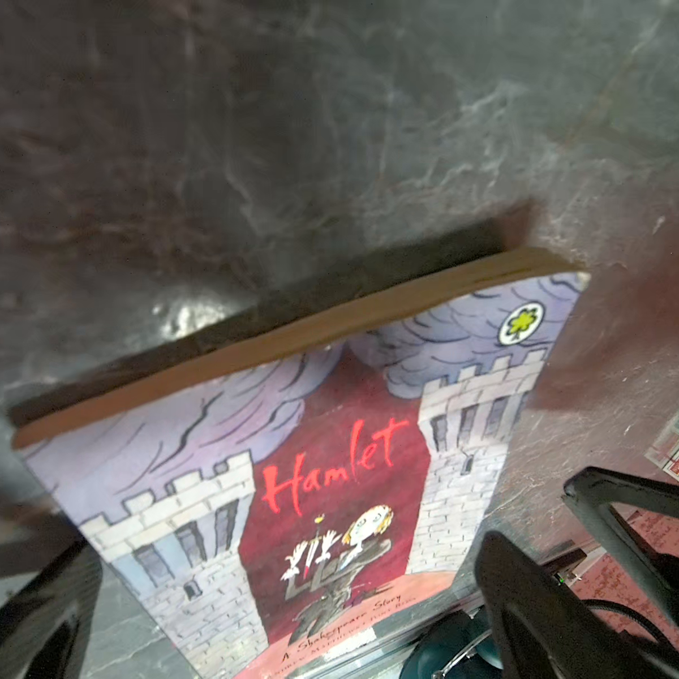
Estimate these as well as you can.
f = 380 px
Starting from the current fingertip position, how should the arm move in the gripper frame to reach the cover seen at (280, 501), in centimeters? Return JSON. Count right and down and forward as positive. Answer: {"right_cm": -0.2, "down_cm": -0.1, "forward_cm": 1.6}
